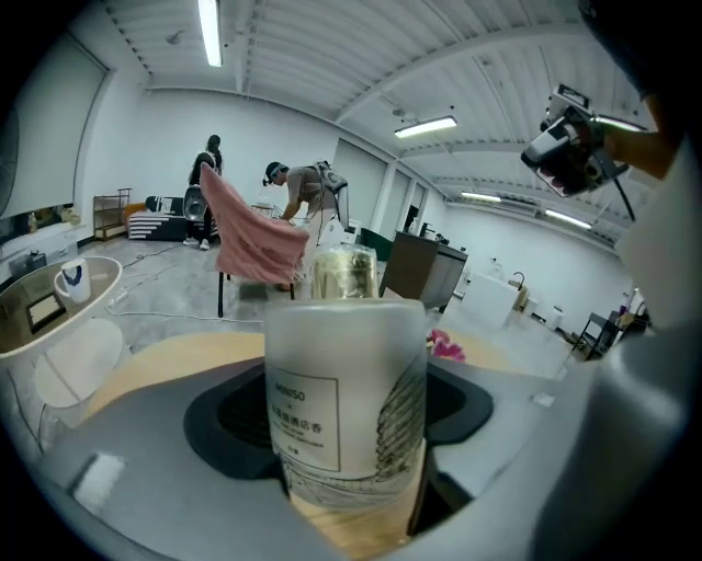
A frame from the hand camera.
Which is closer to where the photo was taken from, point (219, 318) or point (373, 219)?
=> Point (219, 318).
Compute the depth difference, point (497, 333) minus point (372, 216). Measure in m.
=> -2.85m.
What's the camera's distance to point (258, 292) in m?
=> 1.31m.
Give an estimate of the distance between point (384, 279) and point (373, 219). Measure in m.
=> 3.35m.
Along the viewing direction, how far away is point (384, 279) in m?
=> 1.70m.
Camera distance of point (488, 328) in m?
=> 1.83m.
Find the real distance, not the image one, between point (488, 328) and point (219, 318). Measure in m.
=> 2.93m.
